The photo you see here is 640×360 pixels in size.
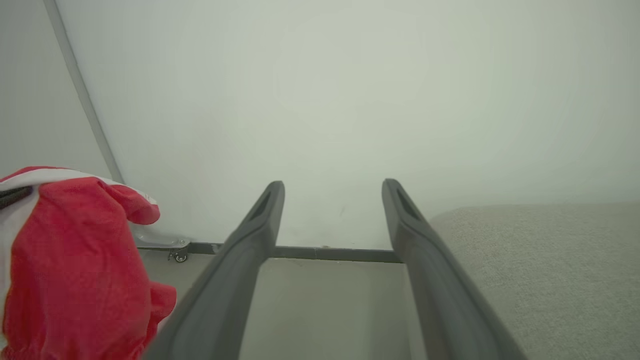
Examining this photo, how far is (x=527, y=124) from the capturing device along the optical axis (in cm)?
55.9

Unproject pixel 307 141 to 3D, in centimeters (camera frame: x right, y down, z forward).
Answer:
(-3.5, -15.1, 67.9)

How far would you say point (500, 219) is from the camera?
0.371 metres

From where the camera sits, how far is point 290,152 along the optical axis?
27.65 inches

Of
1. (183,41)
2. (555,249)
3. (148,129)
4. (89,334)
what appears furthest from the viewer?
(148,129)

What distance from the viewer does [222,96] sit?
2.185 feet

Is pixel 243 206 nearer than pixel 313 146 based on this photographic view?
No

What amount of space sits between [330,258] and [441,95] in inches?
22.94

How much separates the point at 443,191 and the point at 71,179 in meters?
0.723

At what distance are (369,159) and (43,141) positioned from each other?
88.2cm

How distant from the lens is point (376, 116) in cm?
61.5

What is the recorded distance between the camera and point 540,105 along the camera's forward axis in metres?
0.535

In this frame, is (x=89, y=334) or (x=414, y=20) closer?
(x=89, y=334)

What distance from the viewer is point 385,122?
618 mm

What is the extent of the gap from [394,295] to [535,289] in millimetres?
494

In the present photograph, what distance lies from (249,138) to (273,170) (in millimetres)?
113

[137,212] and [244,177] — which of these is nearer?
[137,212]

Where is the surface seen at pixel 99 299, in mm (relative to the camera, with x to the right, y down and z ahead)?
(-212, 100, 229)

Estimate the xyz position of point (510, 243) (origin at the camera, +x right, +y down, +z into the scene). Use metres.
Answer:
(0.247, 0.061, 0.318)

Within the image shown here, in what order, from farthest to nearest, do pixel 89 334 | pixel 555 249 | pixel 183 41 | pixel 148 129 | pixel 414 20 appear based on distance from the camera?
pixel 148 129 > pixel 183 41 > pixel 414 20 > pixel 555 249 > pixel 89 334

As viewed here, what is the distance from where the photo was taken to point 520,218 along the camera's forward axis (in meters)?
0.366

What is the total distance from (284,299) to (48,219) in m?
0.609

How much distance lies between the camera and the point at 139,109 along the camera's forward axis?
2.390 ft
